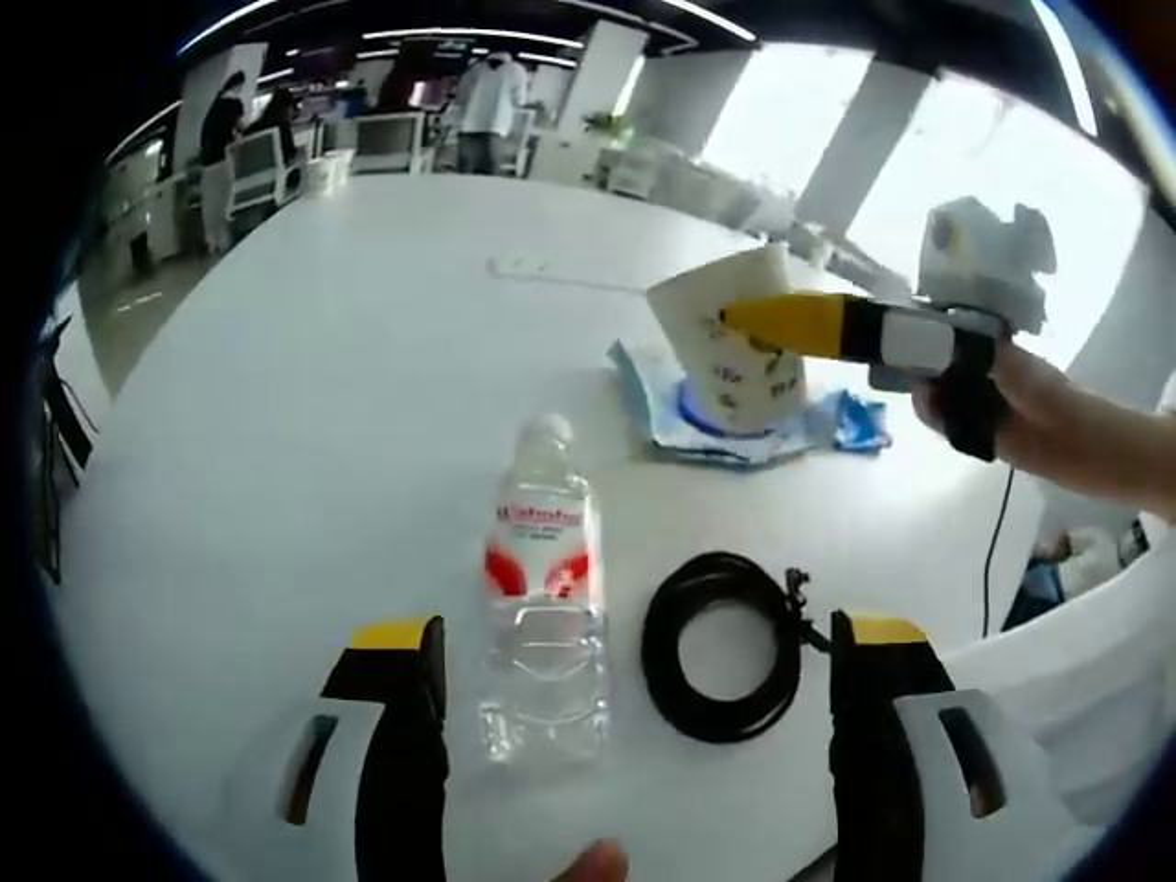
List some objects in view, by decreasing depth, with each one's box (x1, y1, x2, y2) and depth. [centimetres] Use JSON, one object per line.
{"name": "green potted plant", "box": [584, 110, 632, 143], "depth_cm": 245.5}
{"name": "office chair", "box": [500, 108, 537, 176], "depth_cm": 208.1}
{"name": "blue plastic packet", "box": [608, 342, 891, 469], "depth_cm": 30.5}
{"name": "black coiled cable", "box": [641, 551, 829, 744], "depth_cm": 21.5}
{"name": "clear plastic bottle", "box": [480, 415, 608, 764], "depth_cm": 12.1}

